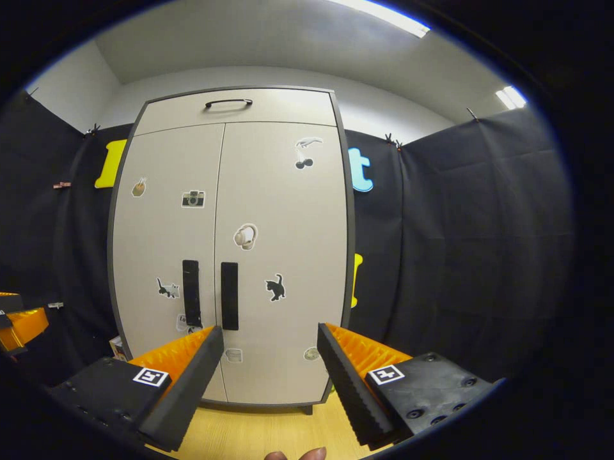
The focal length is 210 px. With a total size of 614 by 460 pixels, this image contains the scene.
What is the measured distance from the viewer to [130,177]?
338 mm

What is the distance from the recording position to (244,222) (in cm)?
37.7

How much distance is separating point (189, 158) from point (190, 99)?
23.9 cm

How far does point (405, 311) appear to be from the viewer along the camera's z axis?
0.929 meters

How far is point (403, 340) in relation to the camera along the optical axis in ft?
2.870

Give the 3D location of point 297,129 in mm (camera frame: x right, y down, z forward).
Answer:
(-11, -256, 412)

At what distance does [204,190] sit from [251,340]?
372 mm

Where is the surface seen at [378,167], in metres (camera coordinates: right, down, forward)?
(0.480, -0.455, 1.225)

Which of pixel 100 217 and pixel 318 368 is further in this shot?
pixel 100 217

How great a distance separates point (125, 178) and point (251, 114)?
1.155 ft

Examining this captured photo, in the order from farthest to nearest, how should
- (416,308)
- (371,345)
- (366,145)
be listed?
(366,145) > (416,308) > (371,345)

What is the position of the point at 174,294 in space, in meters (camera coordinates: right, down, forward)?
(-0.276, 0.158, 0.353)

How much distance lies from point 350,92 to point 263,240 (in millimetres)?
1739

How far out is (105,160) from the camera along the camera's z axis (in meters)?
0.565

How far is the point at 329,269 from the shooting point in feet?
1.286

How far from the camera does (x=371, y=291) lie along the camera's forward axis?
1.154 m

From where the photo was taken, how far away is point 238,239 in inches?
14.70

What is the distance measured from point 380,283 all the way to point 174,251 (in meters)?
1.087

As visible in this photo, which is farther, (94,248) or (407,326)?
(407,326)

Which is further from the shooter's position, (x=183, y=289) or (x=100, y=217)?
(x=100, y=217)

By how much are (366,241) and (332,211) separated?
2.681 ft

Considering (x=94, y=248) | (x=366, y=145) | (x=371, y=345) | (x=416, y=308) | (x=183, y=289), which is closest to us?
(x=371, y=345)

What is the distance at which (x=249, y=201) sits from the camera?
1.254 ft
